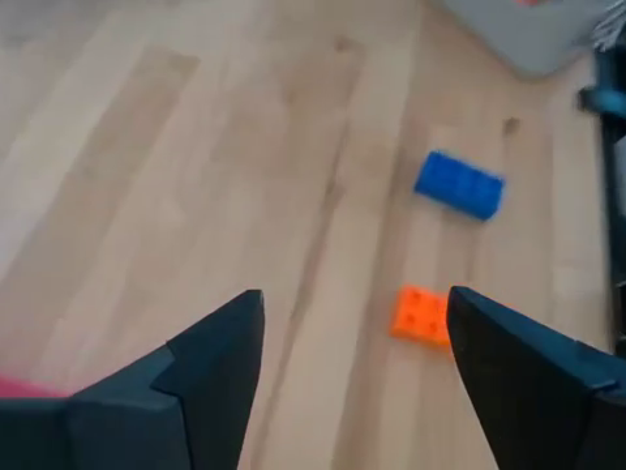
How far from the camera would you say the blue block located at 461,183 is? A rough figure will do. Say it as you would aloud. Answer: thirty-two centimetres
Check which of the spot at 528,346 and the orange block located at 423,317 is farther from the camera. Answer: the orange block located at 423,317
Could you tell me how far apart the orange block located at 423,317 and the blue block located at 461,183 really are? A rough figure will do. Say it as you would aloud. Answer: eleven centimetres
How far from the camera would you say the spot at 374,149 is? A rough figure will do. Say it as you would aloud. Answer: thirty-six centimetres
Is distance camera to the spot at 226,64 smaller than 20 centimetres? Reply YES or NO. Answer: NO
